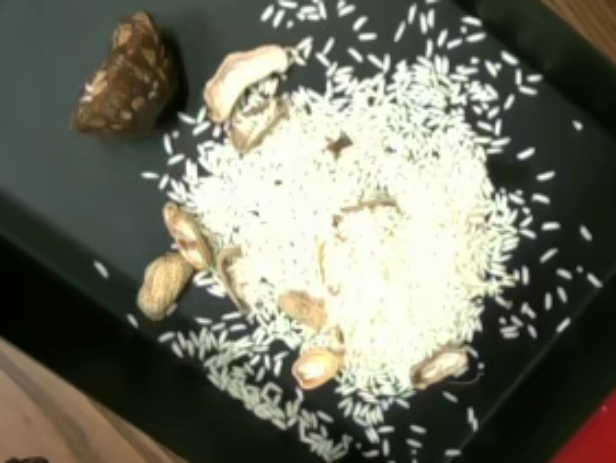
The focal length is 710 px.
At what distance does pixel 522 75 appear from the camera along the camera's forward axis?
24.5 centimetres

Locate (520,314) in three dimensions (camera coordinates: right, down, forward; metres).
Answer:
(0.081, 0.032, 0.262)

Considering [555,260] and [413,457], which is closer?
[555,260]

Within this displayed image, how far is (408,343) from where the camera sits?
0.27 meters

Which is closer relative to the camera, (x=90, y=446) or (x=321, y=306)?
(x=321, y=306)

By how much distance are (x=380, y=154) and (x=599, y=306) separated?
0.330 ft

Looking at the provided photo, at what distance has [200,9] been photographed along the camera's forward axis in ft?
0.83

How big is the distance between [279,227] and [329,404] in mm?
73

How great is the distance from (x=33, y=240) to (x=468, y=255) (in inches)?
6.26

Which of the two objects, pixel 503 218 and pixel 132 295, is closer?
pixel 503 218

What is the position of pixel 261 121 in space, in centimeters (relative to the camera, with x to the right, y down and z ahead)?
(-1.5, -3.8, 25.5)

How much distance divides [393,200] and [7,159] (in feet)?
0.45

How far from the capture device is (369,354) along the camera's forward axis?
269 millimetres

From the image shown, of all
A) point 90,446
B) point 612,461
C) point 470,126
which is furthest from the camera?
point 90,446

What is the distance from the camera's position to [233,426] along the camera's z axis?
0.28 metres

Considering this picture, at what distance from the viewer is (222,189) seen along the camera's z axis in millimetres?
263

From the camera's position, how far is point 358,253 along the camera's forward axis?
10.14 inches

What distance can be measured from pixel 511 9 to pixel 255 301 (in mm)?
137

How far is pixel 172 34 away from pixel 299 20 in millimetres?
44

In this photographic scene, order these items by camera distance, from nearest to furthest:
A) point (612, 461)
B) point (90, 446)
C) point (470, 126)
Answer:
point (470, 126) → point (612, 461) → point (90, 446)

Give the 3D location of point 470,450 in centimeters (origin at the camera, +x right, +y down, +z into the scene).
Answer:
(6.4, 8.7, 27.4)

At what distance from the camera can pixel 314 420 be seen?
28.0 centimetres

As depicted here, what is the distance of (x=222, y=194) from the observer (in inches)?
10.36
